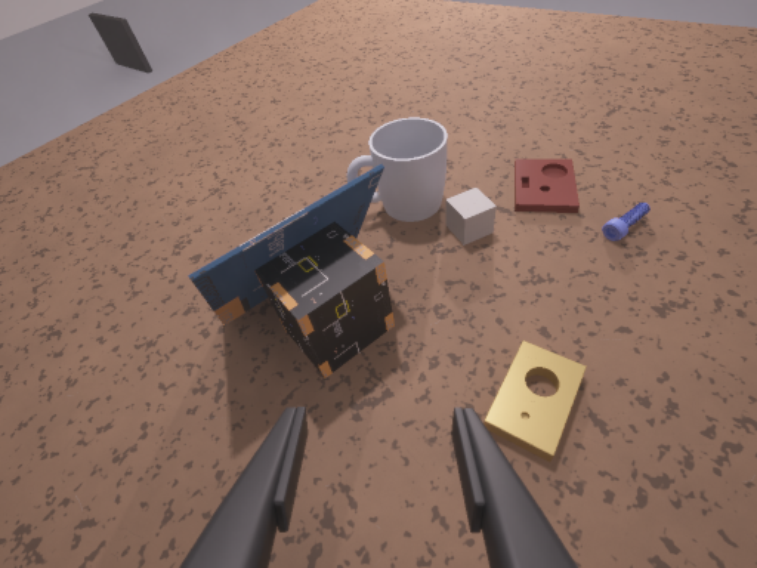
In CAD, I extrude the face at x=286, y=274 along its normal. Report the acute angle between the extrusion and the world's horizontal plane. 90 degrees
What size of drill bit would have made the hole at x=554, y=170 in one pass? 2.6cm
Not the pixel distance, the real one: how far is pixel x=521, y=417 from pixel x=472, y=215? 17.8cm
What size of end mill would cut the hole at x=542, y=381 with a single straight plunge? 2.2cm
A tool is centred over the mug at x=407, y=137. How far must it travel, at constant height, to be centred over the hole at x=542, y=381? 23.2cm
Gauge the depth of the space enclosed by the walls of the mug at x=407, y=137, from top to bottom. 6.9cm
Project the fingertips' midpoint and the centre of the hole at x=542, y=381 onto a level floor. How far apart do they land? 12.8cm
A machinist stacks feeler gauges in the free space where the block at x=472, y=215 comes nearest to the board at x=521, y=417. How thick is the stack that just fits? 11.8cm
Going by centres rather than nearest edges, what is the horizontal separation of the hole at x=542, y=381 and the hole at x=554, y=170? 24.7cm
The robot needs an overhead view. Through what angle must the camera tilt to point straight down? 41 degrees
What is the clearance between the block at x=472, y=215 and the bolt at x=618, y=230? 9.4cm
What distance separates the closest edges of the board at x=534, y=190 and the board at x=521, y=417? 15.8cm
